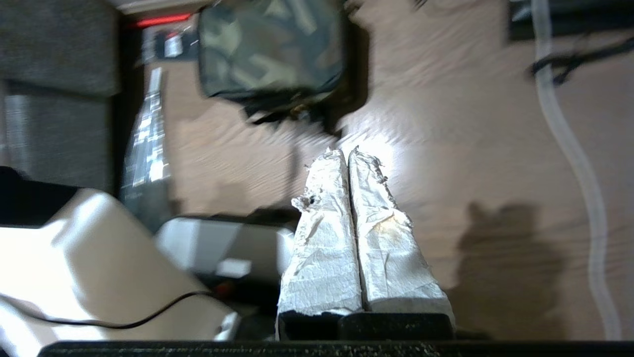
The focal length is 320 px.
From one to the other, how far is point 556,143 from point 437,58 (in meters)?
0.296

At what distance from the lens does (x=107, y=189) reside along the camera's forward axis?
84.4 cm

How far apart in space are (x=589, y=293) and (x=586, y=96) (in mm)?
389

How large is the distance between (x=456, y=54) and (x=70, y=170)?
3.010 ft

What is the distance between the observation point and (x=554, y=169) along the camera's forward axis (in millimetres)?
634

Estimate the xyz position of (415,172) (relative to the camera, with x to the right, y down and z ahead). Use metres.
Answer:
(0.217, -0.018, 0.714)

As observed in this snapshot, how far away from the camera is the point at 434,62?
2.289ft

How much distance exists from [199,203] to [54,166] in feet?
1.086

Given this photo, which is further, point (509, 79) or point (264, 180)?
point (264, 180)

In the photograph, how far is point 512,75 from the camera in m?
0.652

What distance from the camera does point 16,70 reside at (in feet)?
2.041

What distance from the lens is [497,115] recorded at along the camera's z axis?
0.662 metres

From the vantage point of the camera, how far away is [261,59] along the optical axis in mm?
634

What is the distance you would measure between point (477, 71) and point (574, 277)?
46.3 cm

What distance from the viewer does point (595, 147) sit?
613 millimetres

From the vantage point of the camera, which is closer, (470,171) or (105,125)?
(470,171)

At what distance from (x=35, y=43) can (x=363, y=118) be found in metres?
0.707

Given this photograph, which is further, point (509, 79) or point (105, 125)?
point (105, 125)

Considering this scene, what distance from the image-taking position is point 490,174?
0.669 metres

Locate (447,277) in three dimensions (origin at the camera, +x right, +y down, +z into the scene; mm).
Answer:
(285, 215, 704)

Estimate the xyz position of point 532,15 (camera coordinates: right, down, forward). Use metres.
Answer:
(0.396, -0.305, 0.585)
